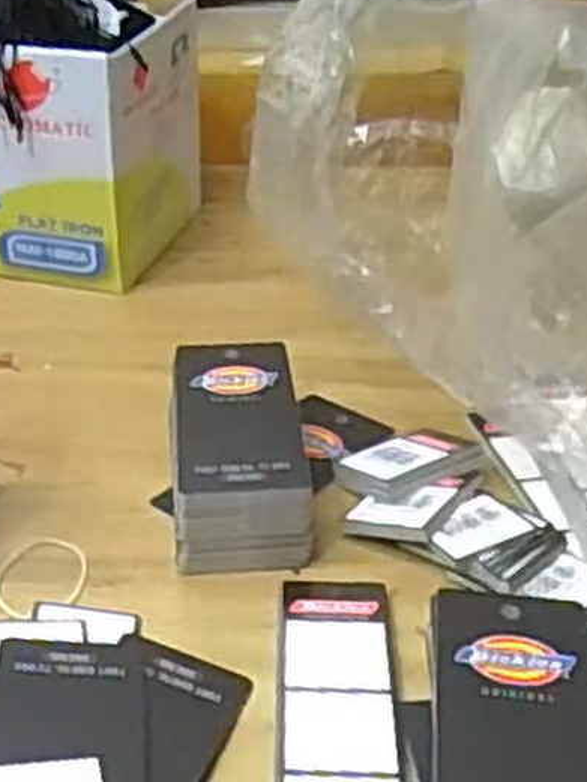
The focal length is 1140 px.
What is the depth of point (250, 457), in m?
0.455
